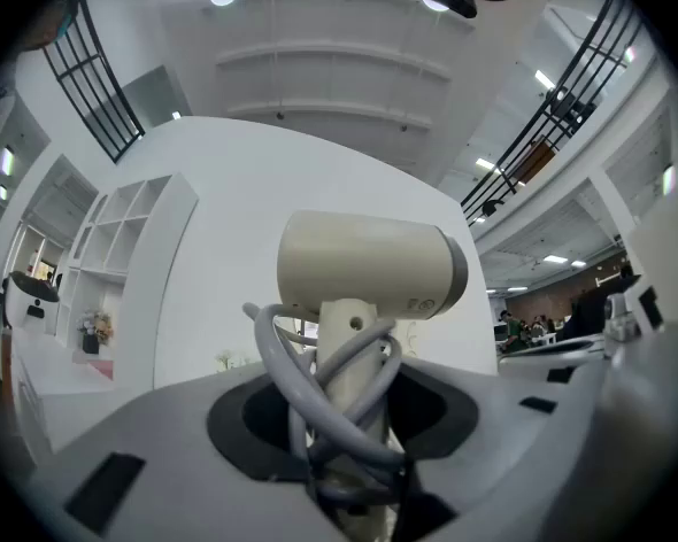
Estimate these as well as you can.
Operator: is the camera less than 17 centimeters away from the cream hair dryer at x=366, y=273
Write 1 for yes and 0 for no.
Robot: 1
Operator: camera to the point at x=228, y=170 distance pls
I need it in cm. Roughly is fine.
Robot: The depth is 102 centimeters.
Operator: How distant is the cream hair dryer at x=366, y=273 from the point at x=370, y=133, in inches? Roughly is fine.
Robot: Around 177 inches, point to point.
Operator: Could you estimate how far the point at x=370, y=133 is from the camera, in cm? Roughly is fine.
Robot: 328 centimeters or so.
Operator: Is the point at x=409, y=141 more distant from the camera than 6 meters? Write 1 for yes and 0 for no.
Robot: 0
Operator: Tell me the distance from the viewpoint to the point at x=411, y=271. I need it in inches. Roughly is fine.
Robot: About 4 inches.
